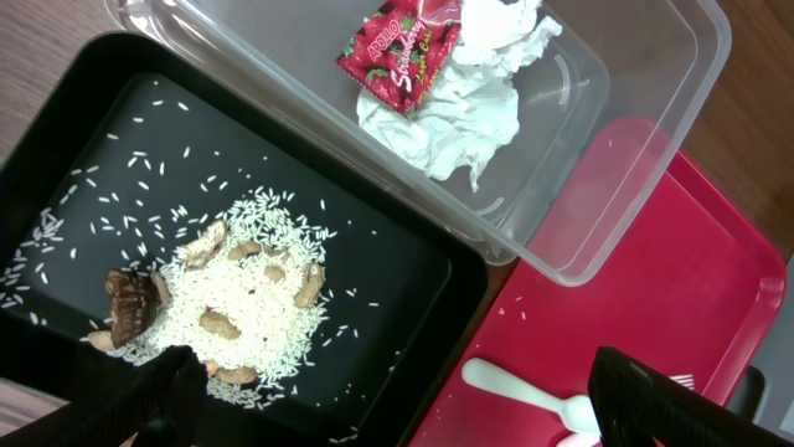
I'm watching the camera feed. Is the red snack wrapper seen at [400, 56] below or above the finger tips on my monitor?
Above
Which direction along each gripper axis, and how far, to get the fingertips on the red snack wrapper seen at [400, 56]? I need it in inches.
Right by 0.1 in; up by 2.2 in; forward by 7.9 in
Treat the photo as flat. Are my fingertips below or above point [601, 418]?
Above
